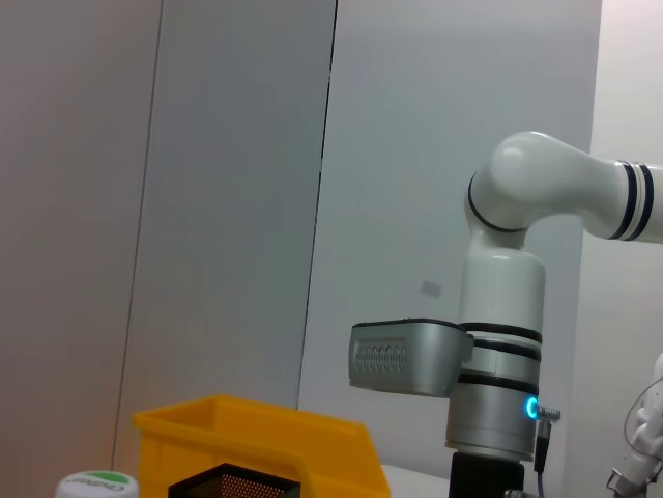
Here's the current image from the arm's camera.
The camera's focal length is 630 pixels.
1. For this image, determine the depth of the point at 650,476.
1.845 m
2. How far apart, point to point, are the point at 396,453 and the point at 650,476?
1.280 m
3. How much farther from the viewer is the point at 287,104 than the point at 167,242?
0.214 m
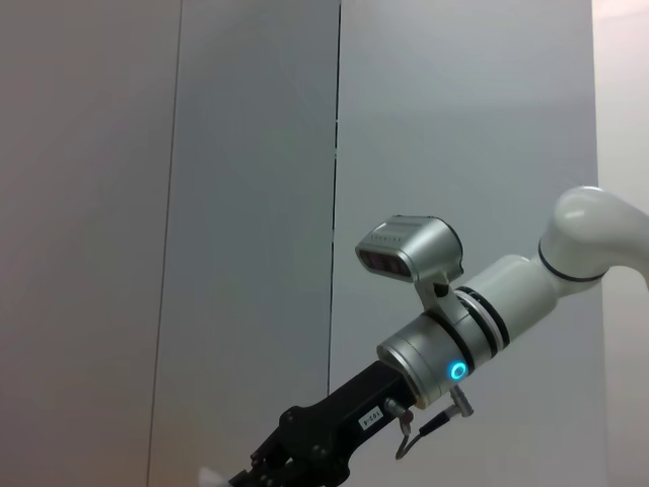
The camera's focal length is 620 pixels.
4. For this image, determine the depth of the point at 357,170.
1.016 m
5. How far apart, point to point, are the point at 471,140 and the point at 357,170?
0.186 m
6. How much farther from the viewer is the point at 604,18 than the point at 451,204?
1.272 m
